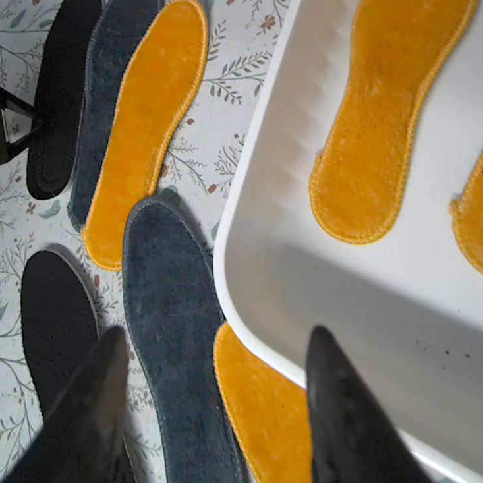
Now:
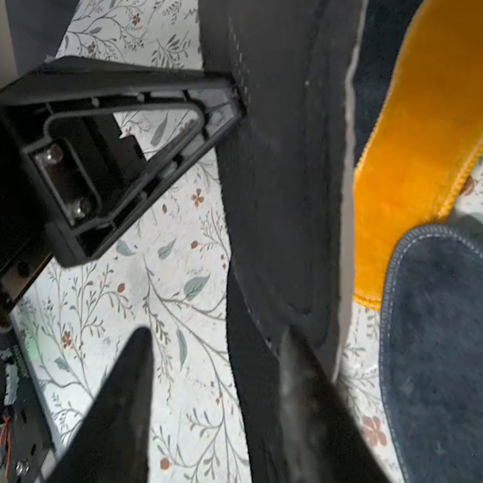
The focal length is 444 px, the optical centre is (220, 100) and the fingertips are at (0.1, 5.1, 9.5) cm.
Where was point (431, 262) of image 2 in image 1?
[145, 222]
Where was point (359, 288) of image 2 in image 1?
[109, 260]
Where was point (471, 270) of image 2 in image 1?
[165, 218]
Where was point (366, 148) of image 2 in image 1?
[103, 165]
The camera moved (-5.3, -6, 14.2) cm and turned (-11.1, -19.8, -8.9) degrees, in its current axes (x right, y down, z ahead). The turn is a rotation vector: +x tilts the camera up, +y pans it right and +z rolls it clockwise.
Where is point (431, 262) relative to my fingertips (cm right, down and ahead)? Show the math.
Same point in image 1: (145, 222)
Lens distortion: small
Corrected for the turn = (145, 222) rotated by (11.1, 19.8, 8.9) degrees = (289, 132)
Shift in x = 289 - 431 = -142 px
Pixels from centre = 289 - 220 = 69 px
Depth = (focal length * move right - pixels from centre * move ahead) / shift = (444 * (-5.3) - 69 * 14.2) / (-142) = (-2353.2 - 979.8) / (-142) = -3333 / (-142) = 23.5 cm
Right of the camera: about 11.2 cm
Down from the camera: about 8.0 cm
From the fingertips = (right, down, depth) - fingertips = (11.2, 8.0, 23.5) - (0.1, 5.1, 9.5) = (11.1, 2.9, 14.0) cm
Would closing now pinch that exact spot? no
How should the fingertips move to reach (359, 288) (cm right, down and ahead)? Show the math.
Same point in image 1: (109, 260)
Lens distortion: small
Corrected for the turn = (109, 260) rotated by (11.1, 19.8, 8.9) degrees = (251, 158)
Shift in y = 158 - 288 = -130 px
Pixels from centre = 158 - 100 = 58 px
Depth = (focal length * move down - pixels from centre * move ahead) / shift = (444 * (-6) - 58 * 14.2) / (-130) = (-2664 - 823.6) / (-130) = -3487.6 / (-130) = 26.8 cm
Right of the camera: about 8.4 cm
Down from the camera: about 10.6 cm
From the fingertips = (right, down, depth) - fingertips = (8.4, 10.6, 26.8) - (0.1, 5.1, 9.5) = (8.3, 5.5, 17.3) cm
Would closing now pinch that exact spot? no
